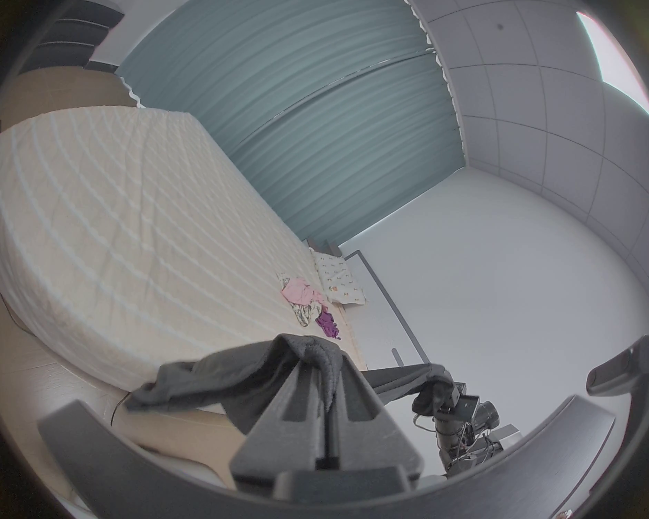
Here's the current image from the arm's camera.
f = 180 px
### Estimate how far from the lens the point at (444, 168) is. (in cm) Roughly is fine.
around 201 cm

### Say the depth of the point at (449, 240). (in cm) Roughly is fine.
around 154 cm

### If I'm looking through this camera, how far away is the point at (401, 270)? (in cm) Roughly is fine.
around 164 cm

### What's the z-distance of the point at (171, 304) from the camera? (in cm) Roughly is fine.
around 32 cm

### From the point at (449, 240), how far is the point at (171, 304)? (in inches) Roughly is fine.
around 79 in

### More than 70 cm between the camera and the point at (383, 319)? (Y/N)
Y

